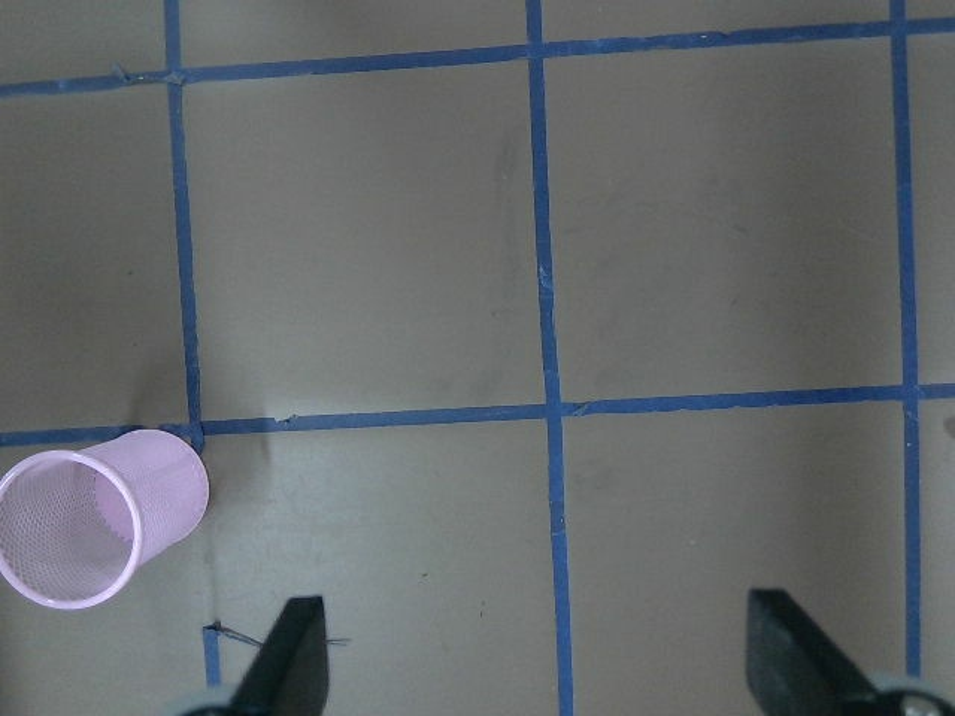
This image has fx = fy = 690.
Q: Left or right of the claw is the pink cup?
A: Left.
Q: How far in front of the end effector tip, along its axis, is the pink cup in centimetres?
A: 29.9 cm.
